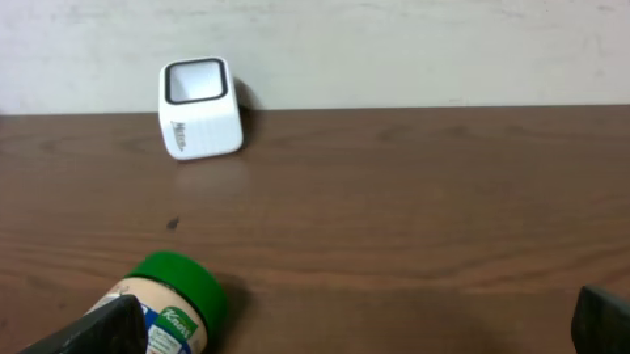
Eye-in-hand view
sensor-to-point (54, 142) distance: 23.1 inches
measured depth of point (250, 265): 13.8 inches
point (586, 26) depth value: 19.6 inches
point (295, 84) camera distance: 23.5 inches
point (219, 328) z-depth: 11.8 inches
lens-to-point (72, 237) distance: 15.9 inches
d(point (250, 265), point (219, 328)): 2.4 inches
spatial distance point (54, 142) to point (72, 237): 9.5 inches
